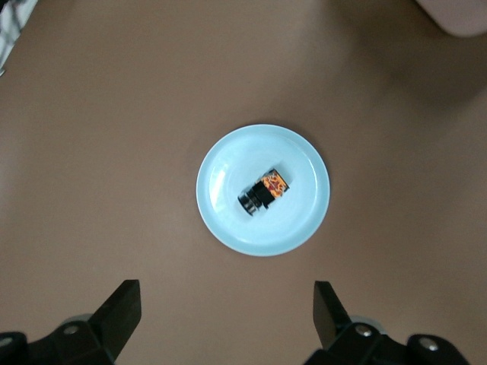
In this image, the blue plate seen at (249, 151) sits on the gripper's right.
Measured along the approach axis, the fingertips are short of the blue plate by 0.260 m.
